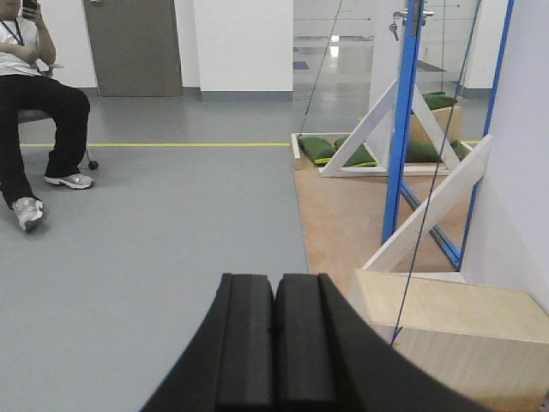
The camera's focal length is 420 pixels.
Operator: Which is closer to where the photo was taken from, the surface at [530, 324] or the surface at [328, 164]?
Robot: the surface at [530, 324]
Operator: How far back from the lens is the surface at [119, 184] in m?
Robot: around 2.57 m
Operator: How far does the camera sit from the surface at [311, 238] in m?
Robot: around 1.95 m
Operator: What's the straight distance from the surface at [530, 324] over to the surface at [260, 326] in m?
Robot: around 1.18 m
